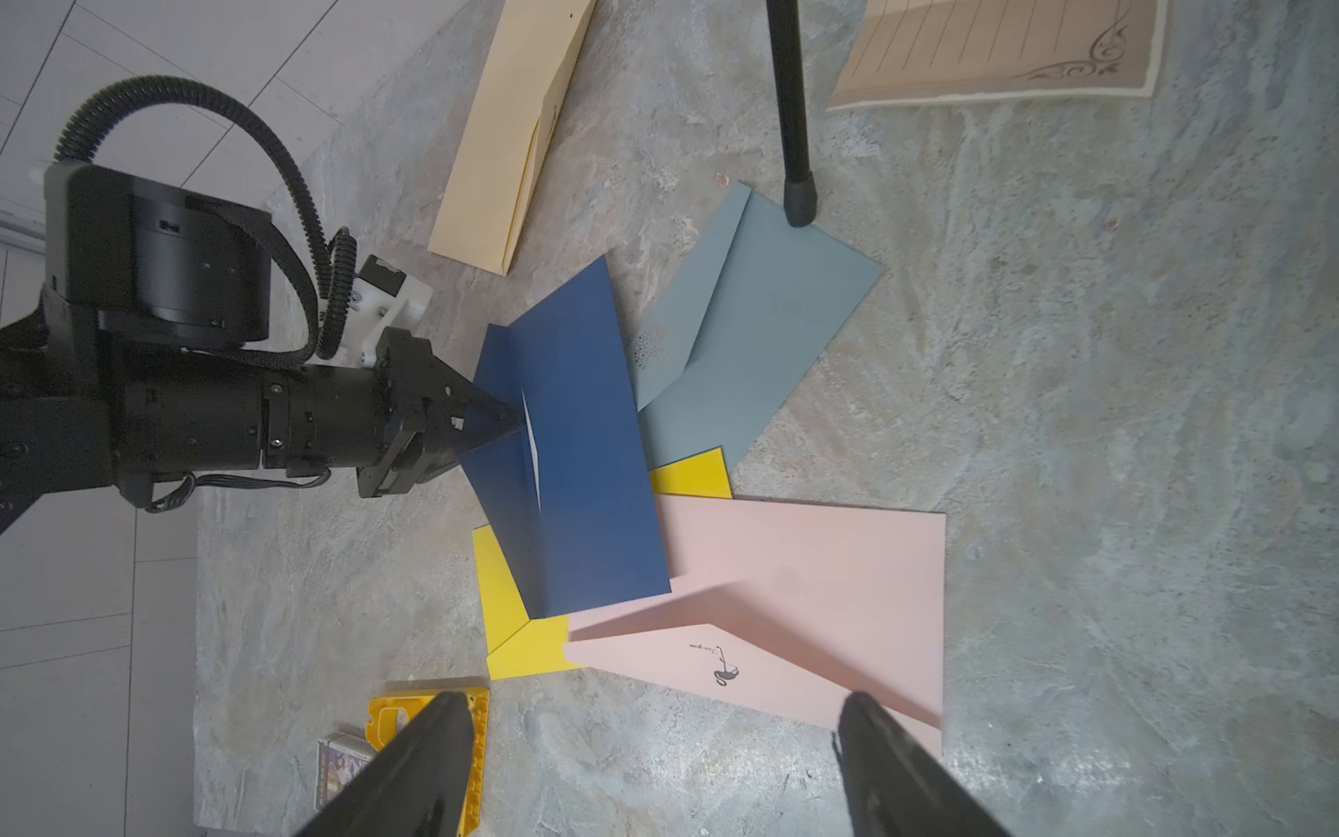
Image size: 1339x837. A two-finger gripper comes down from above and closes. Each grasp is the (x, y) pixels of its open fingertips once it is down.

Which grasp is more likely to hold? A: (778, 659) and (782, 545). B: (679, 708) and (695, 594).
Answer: B

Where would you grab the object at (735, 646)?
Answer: [[676, 706], [680, 598]]

